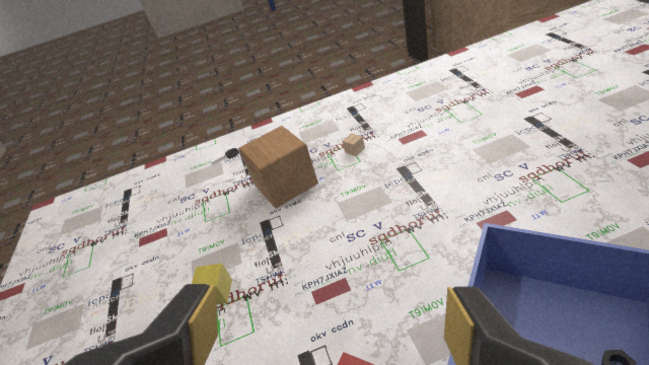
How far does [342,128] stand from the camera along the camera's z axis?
1.779 feet

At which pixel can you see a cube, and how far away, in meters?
(279,165), 0.424 meters

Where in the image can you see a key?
(227, 155)

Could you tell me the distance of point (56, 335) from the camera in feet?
1.258

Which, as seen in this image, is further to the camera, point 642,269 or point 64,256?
point 64,256

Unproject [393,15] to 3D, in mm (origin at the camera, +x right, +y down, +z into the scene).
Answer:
(430, -1033, 2538)

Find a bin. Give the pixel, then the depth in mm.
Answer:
(567,291), 301 mm

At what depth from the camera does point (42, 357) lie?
0.367m

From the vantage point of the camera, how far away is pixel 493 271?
32.8cm

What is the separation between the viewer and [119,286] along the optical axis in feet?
1.356

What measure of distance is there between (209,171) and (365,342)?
1.045ft

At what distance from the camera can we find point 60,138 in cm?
226.5

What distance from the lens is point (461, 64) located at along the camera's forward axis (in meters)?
0.600

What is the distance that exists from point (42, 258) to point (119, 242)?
0.320ft

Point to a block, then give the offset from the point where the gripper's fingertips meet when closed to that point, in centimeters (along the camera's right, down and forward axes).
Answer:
(214,278), offset (-9.8, 4.1, 22.2)

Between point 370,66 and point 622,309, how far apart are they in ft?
6.290

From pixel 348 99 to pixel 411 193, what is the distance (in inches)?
8.89

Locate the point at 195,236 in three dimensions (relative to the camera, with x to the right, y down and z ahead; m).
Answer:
(-0.140, 0.059, 0.444)

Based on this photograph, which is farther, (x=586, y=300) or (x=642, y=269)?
(x=586, y=300)

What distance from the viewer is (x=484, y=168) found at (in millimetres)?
424

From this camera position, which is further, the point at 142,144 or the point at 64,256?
the point at 142,144
